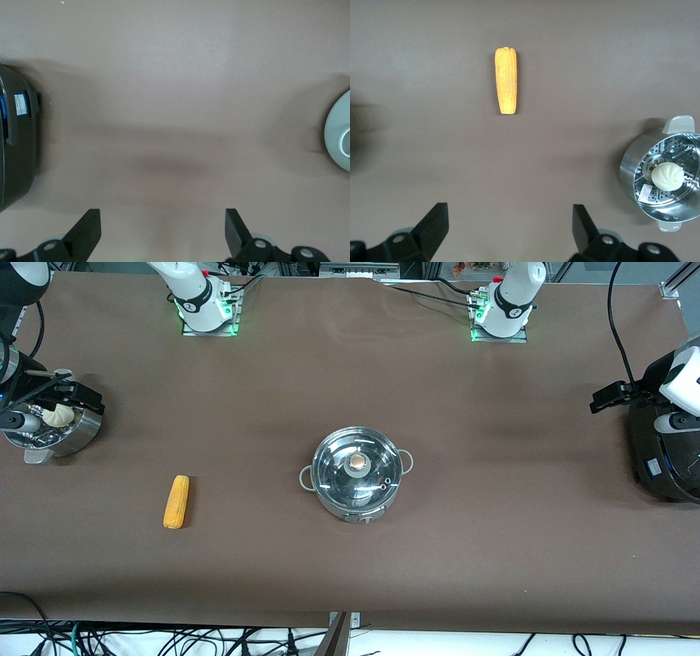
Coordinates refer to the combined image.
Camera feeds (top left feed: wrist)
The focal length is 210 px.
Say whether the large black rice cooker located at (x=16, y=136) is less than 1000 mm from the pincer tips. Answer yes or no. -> Yes
